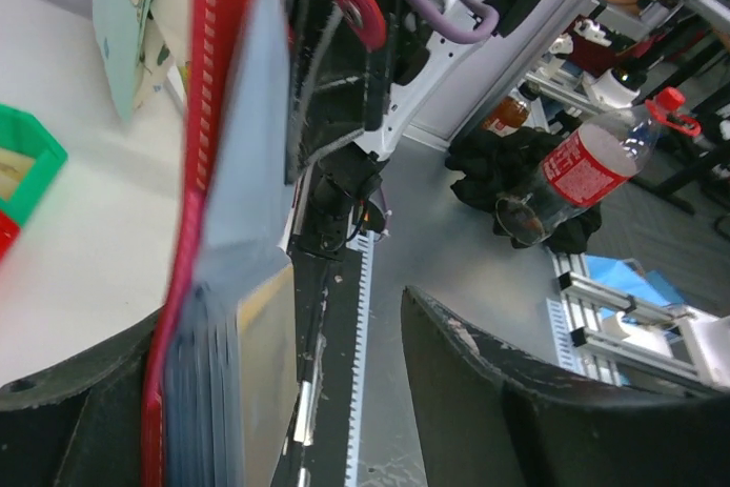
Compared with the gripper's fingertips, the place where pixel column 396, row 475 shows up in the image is lower.
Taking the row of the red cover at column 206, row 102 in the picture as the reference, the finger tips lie below it.
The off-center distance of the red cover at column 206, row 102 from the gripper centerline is 1.7 cm left.
